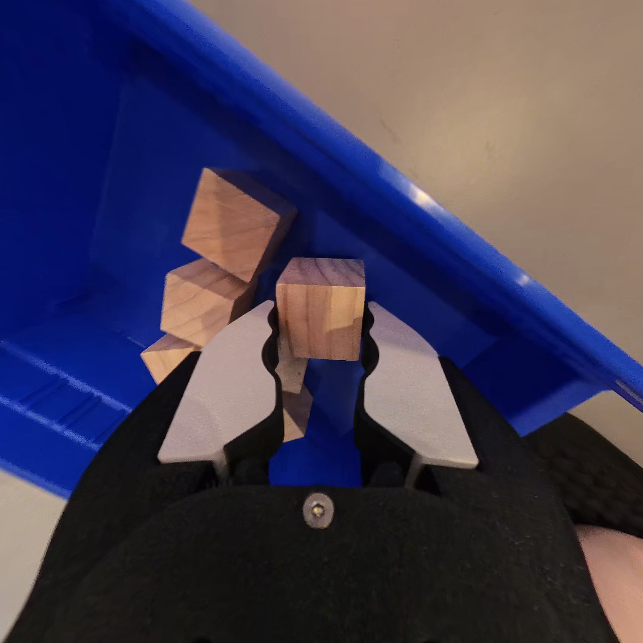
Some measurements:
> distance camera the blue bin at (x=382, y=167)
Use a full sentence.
The distance from the camera to the blue bin at (x=382, y=167) comes out to 5.6 cm.
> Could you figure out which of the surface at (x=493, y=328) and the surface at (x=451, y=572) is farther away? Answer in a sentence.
Of the two, the surface at (x=493, y=328) and the surface at (x=451, y=572), the farther is the surface at (x=493, y=328).
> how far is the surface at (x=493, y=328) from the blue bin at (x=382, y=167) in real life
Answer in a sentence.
The surface at (x=493, y=328) lies at a distance from the blue bin at (x=382, y=167) of about 15.6 cm.
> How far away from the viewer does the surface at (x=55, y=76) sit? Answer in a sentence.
The image puts the surface at (x=55, y=76) at a depth of 11.6 cm.
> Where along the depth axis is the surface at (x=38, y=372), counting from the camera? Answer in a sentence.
From where the picture was taken, the surface at (x=38, y=372) is about 17.2 cm away.
